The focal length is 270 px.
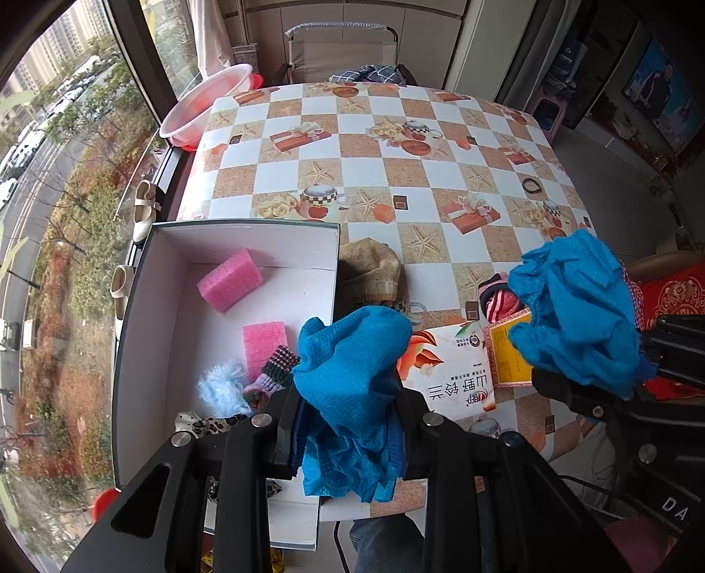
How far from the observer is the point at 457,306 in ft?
1.03

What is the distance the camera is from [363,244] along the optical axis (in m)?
0.28

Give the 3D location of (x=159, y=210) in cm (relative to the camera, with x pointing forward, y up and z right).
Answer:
(73.7, 31.5, -64.6)

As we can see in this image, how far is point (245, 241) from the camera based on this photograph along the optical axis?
26.3cm

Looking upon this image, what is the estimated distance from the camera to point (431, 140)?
0.40 meters

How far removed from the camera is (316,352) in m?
0.09

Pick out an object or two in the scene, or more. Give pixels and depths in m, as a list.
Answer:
- white cardboard box [146,309]: 0.227 m
- tan knitted hat [370,269]: 0.279 m

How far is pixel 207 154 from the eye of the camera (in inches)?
14.81

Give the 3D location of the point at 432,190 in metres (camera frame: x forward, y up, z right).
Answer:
(0.366, 0.165, 0.129)

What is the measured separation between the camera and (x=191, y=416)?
237 millimetres

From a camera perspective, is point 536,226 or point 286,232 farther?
point 536,226

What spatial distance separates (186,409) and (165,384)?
0.04m

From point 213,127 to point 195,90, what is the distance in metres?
0.67

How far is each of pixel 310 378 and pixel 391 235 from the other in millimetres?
292

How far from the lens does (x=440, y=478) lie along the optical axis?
54 mm

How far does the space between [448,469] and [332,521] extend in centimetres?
27.5

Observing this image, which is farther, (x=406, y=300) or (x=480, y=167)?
(x=480, y=167)

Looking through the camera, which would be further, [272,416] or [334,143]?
[334,143]
